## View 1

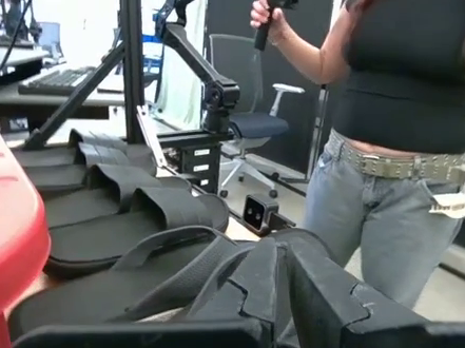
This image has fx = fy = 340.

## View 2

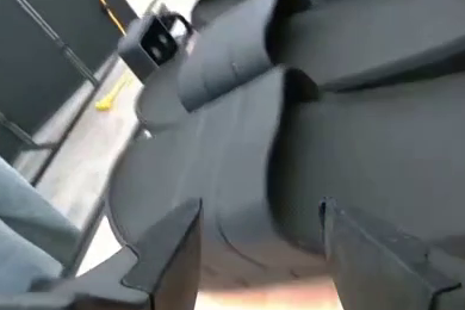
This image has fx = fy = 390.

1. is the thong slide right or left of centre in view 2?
right
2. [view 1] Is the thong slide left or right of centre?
left
